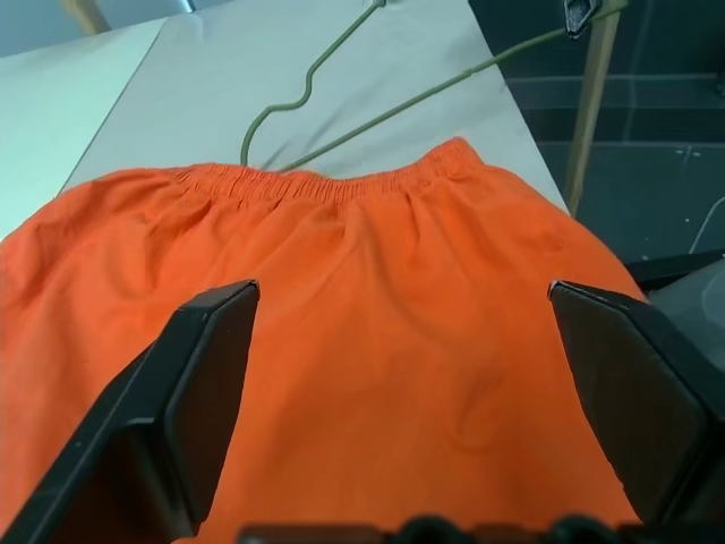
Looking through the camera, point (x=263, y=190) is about 28.4 centimetres away.
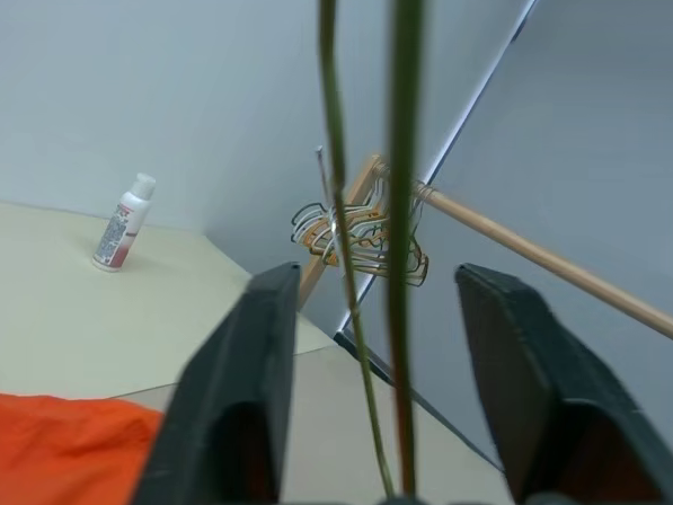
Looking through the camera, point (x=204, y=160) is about 79.3 centimetres away.
